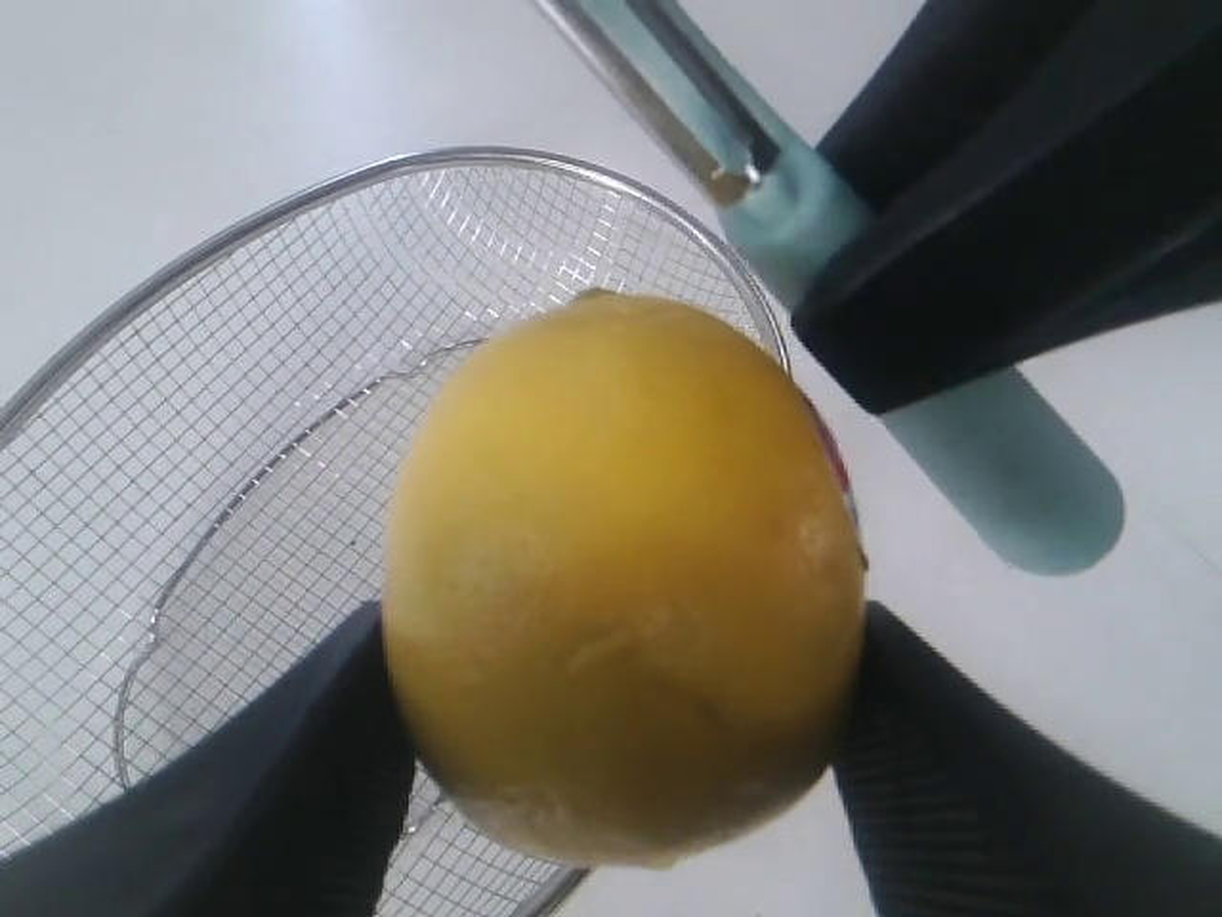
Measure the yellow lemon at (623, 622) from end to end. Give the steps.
Physical size ≈ 6.0 cm
Opposite edges: (623, 297), (623, 862)
Size in pixels = 862 - 297 = 565 px
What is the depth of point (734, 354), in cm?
10.3
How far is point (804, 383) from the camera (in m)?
0.394
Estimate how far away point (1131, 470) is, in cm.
38.2
